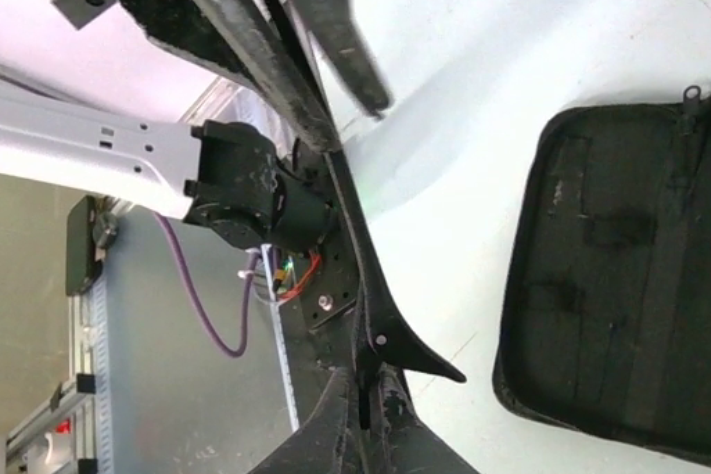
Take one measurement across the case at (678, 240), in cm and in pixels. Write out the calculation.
Physical size ≈ 21.9 cm
Endpoints: (649, 448), (700, 90)
Size in pixels = √((700 - 649)² + (448 - 90)²) = 362 px
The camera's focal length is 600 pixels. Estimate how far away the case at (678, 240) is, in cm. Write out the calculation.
Depth = focal length · physical size / size in pixels = 600 · 21.9 / 362 = 36.3 cm
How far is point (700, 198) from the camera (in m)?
0.348
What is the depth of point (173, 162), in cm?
44.5
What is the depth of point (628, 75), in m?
0.402
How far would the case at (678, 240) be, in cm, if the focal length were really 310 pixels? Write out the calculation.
Depth = focal length · physical size / size in pixels = 310 · 21.9 / 362 = 18.8 cm
